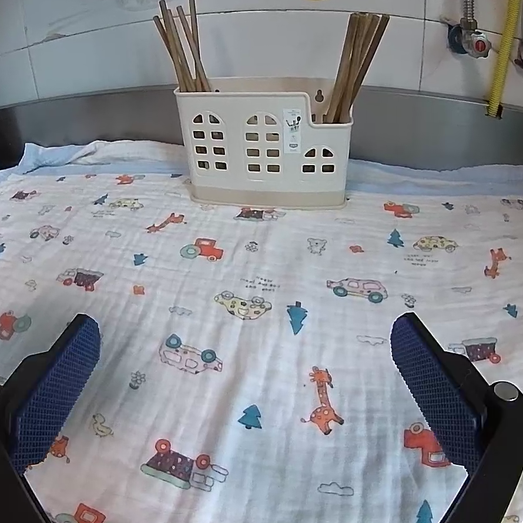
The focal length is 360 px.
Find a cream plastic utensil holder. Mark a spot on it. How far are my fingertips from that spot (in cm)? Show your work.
Where the fingertips would meet: pixel (245, 315), depth ≈ 12.9 cm
Cream plastic utensil holder: pixel (258, 148), depth ≈ 39.2 cm
Forward = object depth − fingertip depth = 39.2 − 12.9 = 26.3 cm
Right of the fingertips ≈ 1.6 cm
Down from the fingertips ≈ -11.0 cm
Straight-line distance = √(forward² + right² + down²) = √(26.3² + 1.6² + (-11.0)²) = 28.6 cm
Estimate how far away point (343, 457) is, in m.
0.189
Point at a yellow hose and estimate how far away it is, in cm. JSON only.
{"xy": [493, 98], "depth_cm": 41.9}
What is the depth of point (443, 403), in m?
0.072
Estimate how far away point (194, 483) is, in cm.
18.1
